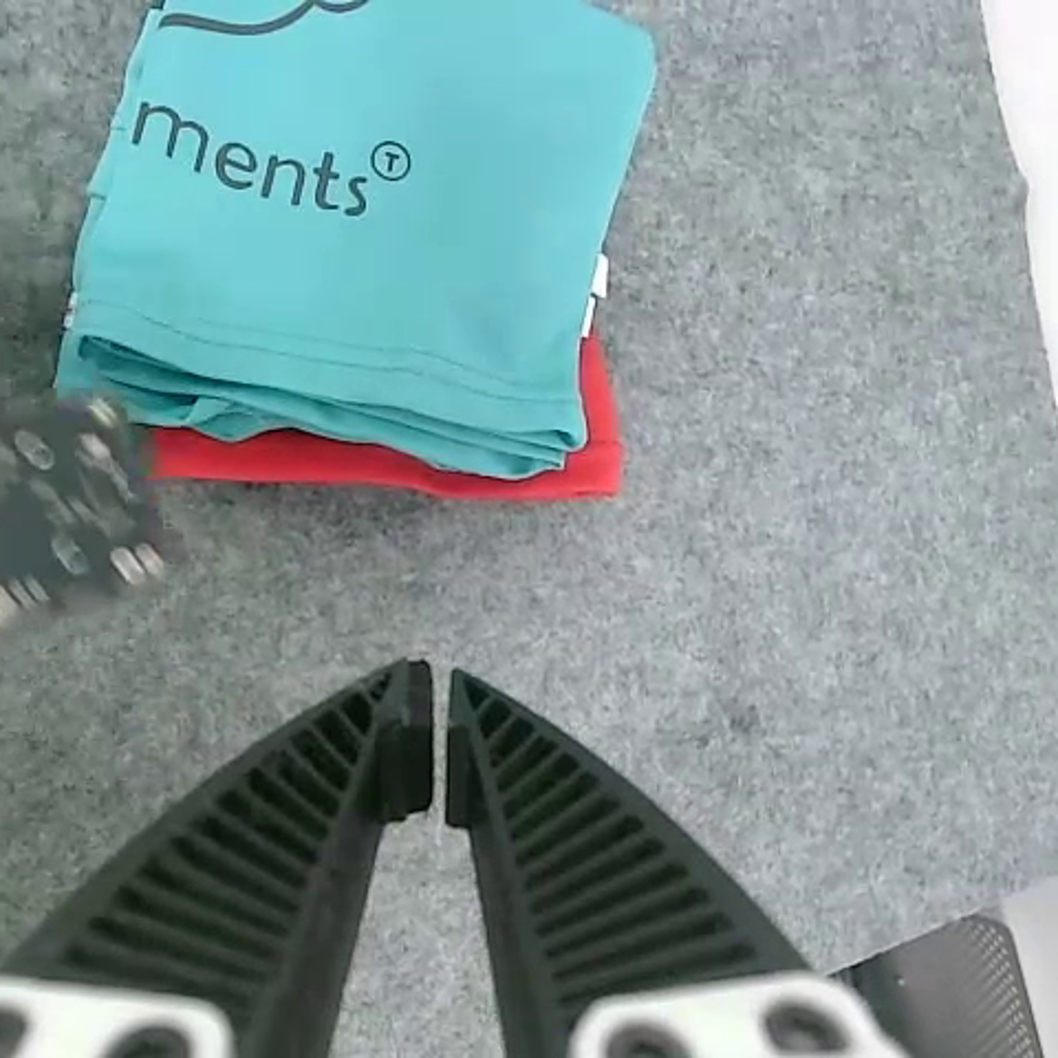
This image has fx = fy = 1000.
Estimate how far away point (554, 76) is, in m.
0.304
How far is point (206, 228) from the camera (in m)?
0.268
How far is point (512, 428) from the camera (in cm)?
28.2
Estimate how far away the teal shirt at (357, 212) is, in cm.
28.3
